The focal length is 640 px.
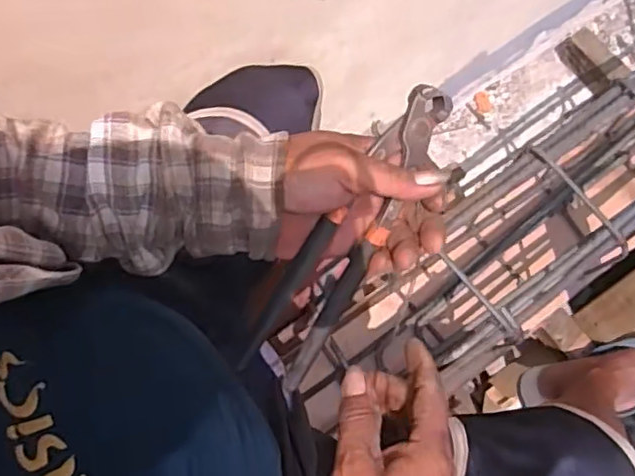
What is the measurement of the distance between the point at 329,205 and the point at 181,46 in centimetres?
29.5

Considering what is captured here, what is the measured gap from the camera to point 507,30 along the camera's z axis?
1.034 metres

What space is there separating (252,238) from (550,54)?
101.4cm

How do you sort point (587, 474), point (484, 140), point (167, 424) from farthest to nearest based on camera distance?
point (484, 140) → point (587, 474) → point (167, 424)

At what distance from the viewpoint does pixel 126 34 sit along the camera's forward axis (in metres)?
0.555

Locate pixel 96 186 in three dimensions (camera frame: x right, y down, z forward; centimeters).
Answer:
(-12.9, -3.0, 38.0)

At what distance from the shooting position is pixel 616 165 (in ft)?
3.386

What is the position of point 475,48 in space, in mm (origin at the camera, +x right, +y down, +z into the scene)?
(252, -303, 1012)

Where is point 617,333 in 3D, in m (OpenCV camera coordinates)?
(0.447, 0.142, 0.935)

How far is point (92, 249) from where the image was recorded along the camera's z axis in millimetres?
398

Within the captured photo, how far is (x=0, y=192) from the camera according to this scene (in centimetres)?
37.5

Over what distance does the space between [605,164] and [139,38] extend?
2.584 ft

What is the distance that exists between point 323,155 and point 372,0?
1.371 feet

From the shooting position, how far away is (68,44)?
1.726 feet

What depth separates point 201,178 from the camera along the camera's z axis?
38.7 cm

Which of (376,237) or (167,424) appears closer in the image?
(167,424)

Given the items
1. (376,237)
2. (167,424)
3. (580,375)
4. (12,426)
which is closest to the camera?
(12,426)

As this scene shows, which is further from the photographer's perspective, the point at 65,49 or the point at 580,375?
the point at 580,375

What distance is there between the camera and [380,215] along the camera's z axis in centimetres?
42.6

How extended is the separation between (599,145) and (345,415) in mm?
823

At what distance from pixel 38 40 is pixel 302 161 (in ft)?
0.850

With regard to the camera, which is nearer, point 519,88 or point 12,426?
point 12,426

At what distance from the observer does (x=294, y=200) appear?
1.281 feet
